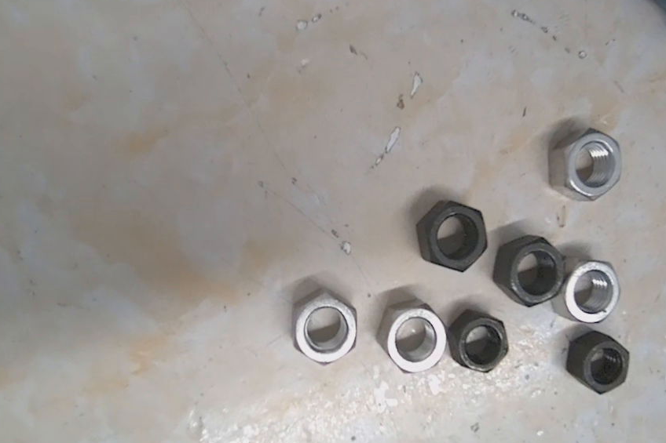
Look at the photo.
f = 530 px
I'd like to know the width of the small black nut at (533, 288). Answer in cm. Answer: Approx. 2.7 centimeters.
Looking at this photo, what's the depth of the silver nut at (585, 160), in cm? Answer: Approx. 21.4 centimeters.
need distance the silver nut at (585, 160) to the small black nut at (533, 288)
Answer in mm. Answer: Approx. 54 millimeters.
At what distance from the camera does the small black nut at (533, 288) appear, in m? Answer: Approx. 0.210 meters.
